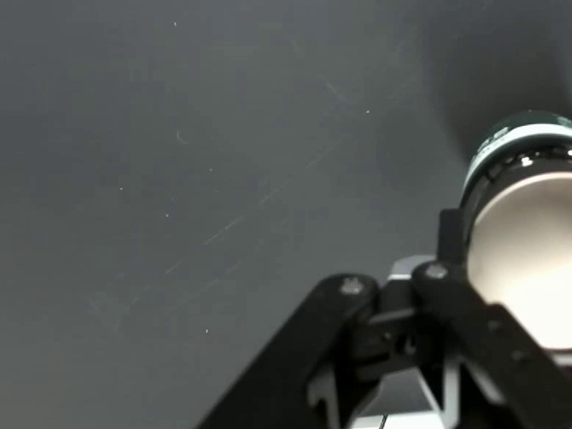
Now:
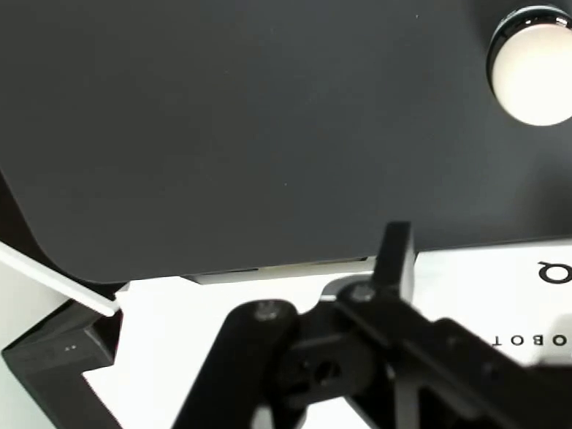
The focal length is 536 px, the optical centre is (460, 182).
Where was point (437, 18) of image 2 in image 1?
[396, 115]
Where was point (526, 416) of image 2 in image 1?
on the gripper
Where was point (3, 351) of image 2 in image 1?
out of view
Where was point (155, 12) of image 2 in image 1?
[25, 118]
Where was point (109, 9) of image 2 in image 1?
out of view
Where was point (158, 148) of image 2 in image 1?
[40, 289]
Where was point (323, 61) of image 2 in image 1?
[246, 174]
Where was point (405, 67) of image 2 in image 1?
[356, 180]
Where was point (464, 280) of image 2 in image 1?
out of view
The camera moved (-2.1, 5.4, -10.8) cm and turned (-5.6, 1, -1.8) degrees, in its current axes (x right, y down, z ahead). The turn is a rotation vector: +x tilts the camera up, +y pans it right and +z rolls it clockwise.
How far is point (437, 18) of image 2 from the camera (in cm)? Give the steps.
Same point in image 1: (396, 115)
Lens distortion: small
With the camera's turn undone = (396, 115) rotated by (5.6, -1, 1.8) degrees = (388, 59)
Disparity in x = 388 - 437 = -49 px
Pixels from centre = 388 - 460 = -72 px
Depth = (focal length * move right - pixels from centre * move ahead) / disparity = (536 * (-2.1) - (-72) * (-10.8)) / (-49) = (-1125.6 - 777.6) / (-49) = -1903.2 / (-49) = 38.8 cm
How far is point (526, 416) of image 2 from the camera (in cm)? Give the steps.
Same point in image 1: it moves with the camera, so can't triangulate
Depth by eye: about 7.3 cm
